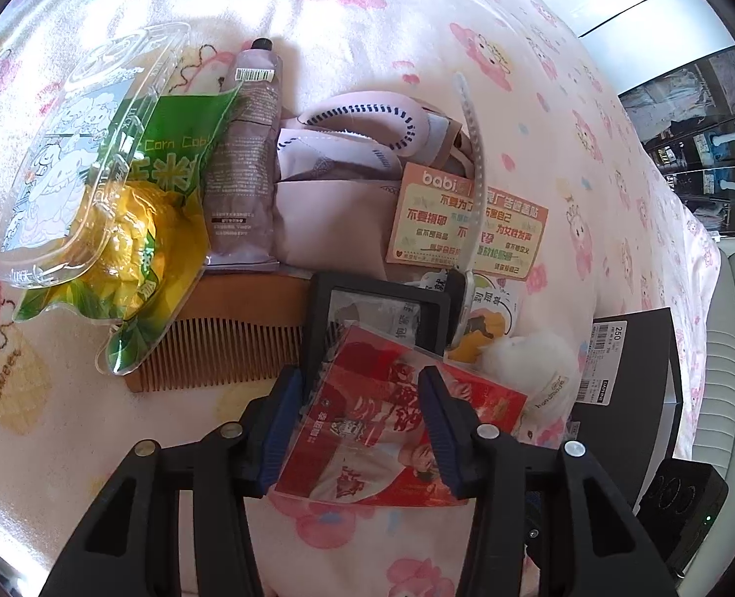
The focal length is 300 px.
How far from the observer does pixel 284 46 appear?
136 millimetres

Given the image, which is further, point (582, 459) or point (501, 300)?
point (501, 300)

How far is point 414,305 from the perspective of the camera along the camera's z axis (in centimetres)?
14.6

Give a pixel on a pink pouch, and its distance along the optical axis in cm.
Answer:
[340, 211], 14.0 cm

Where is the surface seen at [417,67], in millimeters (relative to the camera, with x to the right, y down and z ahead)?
(39, -174, 179)

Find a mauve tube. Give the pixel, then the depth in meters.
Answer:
(246,172), 0.124 meters

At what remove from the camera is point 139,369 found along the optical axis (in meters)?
0.10

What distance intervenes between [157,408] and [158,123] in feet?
0.43

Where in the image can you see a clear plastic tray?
(78,172)

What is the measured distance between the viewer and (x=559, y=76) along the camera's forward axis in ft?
1.05

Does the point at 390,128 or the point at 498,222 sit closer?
the point at 390,128

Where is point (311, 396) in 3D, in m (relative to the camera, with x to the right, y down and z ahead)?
(-0.023, 0.041, 0.122)

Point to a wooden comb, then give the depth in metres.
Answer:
(222,339), 0.124 metres

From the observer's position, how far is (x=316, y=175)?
14.4 cm

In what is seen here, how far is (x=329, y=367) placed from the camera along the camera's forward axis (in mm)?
123

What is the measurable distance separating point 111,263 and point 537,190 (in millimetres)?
289

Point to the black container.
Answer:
(627, 394)

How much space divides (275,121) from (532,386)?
0.22m

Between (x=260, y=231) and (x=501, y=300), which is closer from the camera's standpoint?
(x=260, y=231)

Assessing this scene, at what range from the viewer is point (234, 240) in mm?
127

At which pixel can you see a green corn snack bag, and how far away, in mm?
[128, 251], 84 mm

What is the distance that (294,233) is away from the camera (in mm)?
144

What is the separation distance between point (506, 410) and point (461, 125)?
0.503 feet
